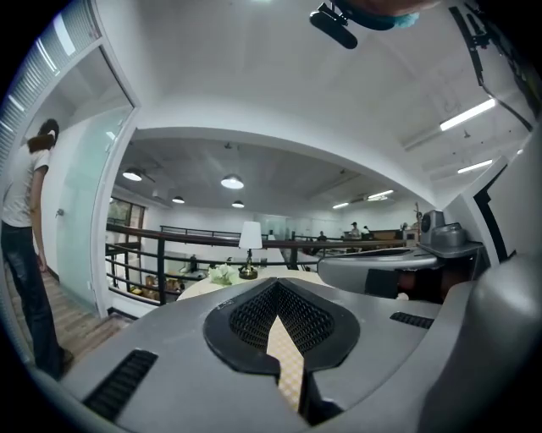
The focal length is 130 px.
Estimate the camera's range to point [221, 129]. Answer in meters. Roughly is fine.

1.18

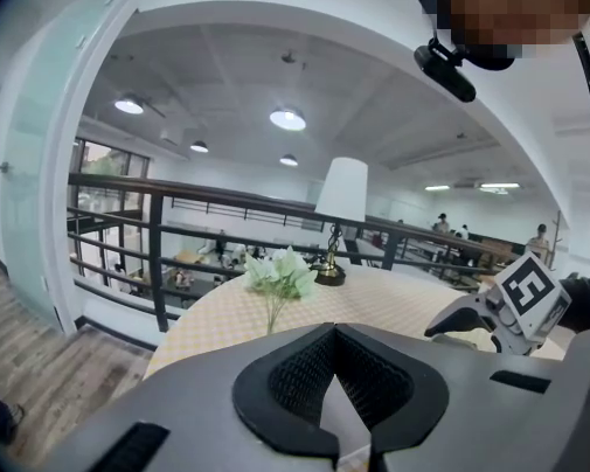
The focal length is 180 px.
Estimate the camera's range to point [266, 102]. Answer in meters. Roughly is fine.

3.29

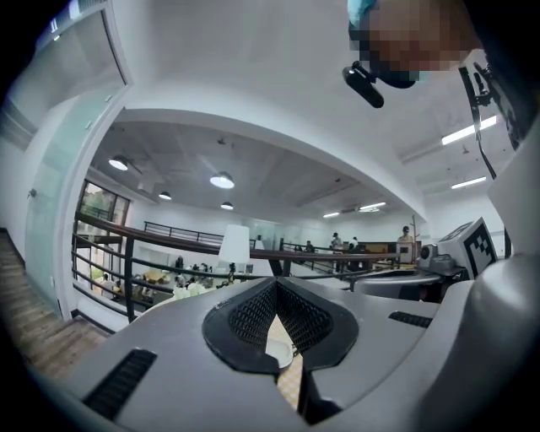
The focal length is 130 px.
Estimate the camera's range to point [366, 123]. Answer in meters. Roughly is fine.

1.77

